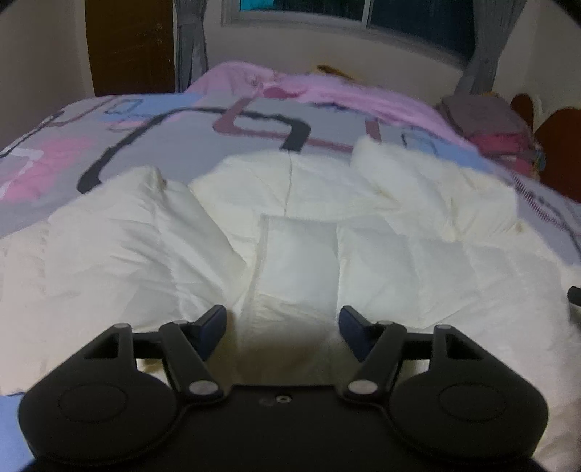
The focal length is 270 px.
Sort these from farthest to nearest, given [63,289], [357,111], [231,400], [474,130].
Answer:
1. [474,130]
2. [357,111]
3. [63,289]
4. [231,400]

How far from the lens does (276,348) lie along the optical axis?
0.14m

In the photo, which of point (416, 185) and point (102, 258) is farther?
point (416, 185)

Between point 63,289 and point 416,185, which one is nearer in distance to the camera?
point 63,289

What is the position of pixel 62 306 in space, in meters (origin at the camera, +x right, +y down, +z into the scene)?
(-0.154, 0.041, 0.137)

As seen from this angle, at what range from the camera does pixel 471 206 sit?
0.794 ft

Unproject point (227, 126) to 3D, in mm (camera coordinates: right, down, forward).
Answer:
(-84, -176, 364)

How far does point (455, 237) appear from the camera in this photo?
0.23 metres

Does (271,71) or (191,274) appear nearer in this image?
(191,274)

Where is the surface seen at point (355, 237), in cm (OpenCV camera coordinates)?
(5.4, -0.7, 20.5)

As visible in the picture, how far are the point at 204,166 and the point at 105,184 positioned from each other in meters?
0.12

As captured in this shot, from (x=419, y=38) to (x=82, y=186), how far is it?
188.6 centimetres

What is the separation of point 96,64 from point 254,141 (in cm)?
224.7

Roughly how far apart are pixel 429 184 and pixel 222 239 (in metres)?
0.21

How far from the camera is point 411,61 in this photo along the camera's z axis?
1.27 metres

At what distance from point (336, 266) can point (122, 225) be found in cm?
15.4

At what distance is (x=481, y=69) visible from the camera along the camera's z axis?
1.10 meters

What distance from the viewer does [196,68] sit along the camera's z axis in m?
1.39

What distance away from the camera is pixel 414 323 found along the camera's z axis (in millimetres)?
166

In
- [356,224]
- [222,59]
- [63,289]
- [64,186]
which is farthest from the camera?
[222,59]

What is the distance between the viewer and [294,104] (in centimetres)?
45.2

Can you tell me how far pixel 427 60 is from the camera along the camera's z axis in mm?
1242

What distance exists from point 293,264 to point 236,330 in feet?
0.19
